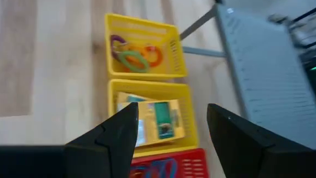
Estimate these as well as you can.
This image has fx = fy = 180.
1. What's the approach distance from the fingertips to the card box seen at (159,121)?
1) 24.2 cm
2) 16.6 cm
2) 16.6 cm
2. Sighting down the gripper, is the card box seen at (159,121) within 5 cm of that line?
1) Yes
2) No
2) No
